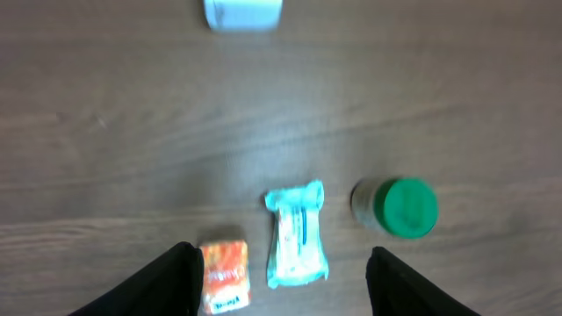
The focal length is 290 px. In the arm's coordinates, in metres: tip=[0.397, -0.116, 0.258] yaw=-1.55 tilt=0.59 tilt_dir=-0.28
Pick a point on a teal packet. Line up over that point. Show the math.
Teal packet: pixel (297, 263)
Spot straight below the gripper: (238, 208)
Gap right in the picture ≈ 0.068 m
Gap up in the picture ≈ -0.062 m
Picture right, in the arm's axes = (cos(yaw), sin(yaw)) = (cos(-1.55), sin(-1.55)) = (0.021, -1.000)
Picture up, in the arm's axes = (-sin(yaw), cos(yaw)) = (1.000, 0.021)
Move = gap right × picture right + gap up × picture up = 0.068 × (0.021, -1.000) + (-0.062) × (1.000, 0.021) = (-0.061, -0.069) m
Goal = tip + move = (0.397, -0.116) + (-0.061, -0.069) = (0.336, -0.185) m
Distance to move = √((-0.061)² + (-0.069)²) = 0.092 m
Already lined up (within 0.02 m)? 0.092 ≥ 0.02, so no
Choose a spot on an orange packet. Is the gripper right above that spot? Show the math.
Orange packet: pixel (225, 297)
Spot straight below the gripper: (238, 208)
Gap right in the picture ≈ -0.014 m
Gap up in the picture ≈ -0.095 m
Picture right, in the arm's axes = (cos(yaw), sin(yaw)) = (cos(-1.55), sin(-1.55)) = (0.021, -1.000)
Picture up, in the arm's axes = (-sin(yaw), cos(yaw)) = (1.000, 0.021)
Move = gap right × picture right + gap up × picture up = -0.014 × (0.021, -1.000) + (-0.095) × (1.000, 0.021) = (-0.095, 0.012) m
Goal = tip + move = (0.397, -0.116) + (-0.095, 0.012) = (0.302, -0.104) m
Distance to move = √((-0.095)² + 0.012²) = 0.096 m
Lined up (within 0.02 m)? 0.096 ≥ 0.02, so no
